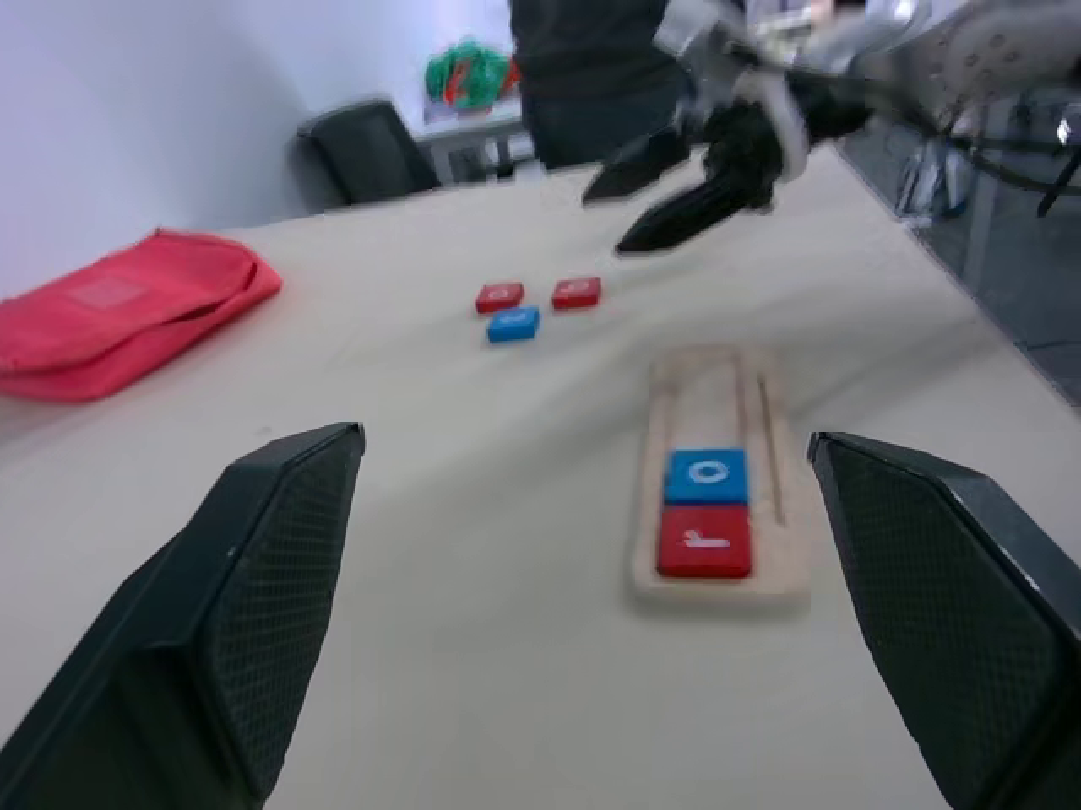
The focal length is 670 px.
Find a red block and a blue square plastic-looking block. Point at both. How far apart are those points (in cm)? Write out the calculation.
Red block: at (703, 539), depth ≈ 21.5 cm
Blue square plastic-looking block: at (703, 476), depth ≈ 24.0 cm
Difference across the image ≈ 1.9 cm
Depth difference = 24.0 - 21.5 = 2.5 cm
Total distance = √(difference across the image² + depth difference²) = √(1.9² + 2.5²) = 3.1 cm
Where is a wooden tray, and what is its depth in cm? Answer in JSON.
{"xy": [715, 395], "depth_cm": 29.1}
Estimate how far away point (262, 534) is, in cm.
6.6
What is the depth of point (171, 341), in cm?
48.8
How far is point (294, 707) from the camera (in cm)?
7.4
